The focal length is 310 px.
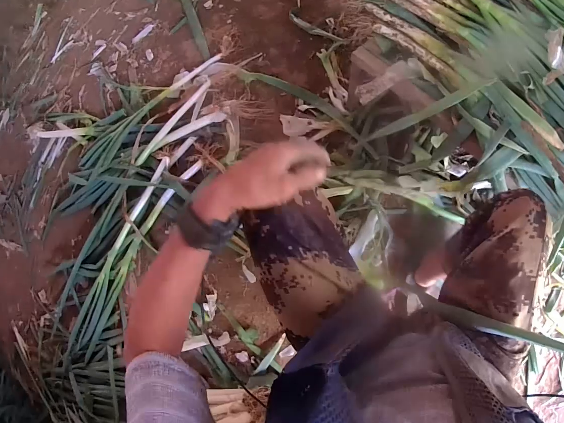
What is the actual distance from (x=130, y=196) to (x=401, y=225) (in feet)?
2.766

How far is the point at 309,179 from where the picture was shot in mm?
374

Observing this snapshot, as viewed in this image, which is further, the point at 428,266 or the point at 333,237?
the point at 428,266

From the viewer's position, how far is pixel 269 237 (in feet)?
1.275

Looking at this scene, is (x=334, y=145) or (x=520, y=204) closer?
(x=520, y=204)

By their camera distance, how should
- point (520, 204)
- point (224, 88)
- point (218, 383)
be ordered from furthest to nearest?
point (224, 88)
point (218, 383)
point (520, 204)

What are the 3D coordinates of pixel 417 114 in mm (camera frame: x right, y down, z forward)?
(270, -203, 571)

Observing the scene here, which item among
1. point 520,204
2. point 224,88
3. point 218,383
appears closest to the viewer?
point 520,204

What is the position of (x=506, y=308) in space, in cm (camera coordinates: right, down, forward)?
(32.2, 15.5, 35.8)

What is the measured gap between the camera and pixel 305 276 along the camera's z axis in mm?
395

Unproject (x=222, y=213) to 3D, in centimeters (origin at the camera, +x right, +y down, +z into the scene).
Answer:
(-6.7, 0.3, 34.2)

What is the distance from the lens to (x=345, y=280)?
426mm

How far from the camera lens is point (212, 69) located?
0.934 metres

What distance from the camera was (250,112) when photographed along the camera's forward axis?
0.923 metres

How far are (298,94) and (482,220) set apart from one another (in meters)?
0.677

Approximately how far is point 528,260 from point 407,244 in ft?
1.582

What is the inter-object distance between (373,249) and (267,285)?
1.588 ft

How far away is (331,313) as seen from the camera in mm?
413

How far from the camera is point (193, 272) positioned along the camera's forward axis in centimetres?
34.8

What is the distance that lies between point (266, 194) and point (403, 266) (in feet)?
1.983

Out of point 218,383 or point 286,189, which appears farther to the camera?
point 218,383

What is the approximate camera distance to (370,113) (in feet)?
2.768

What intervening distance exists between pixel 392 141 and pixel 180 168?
65.2 cm
